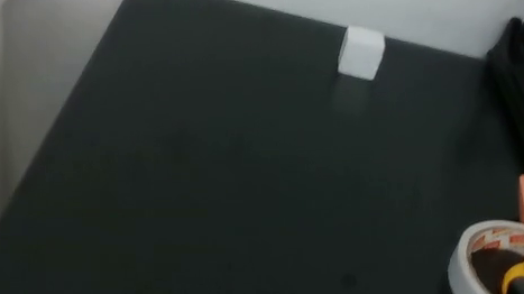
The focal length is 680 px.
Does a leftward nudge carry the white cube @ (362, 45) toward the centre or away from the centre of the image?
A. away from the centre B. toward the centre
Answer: B.
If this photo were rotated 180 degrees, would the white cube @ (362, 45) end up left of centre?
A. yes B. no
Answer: A.
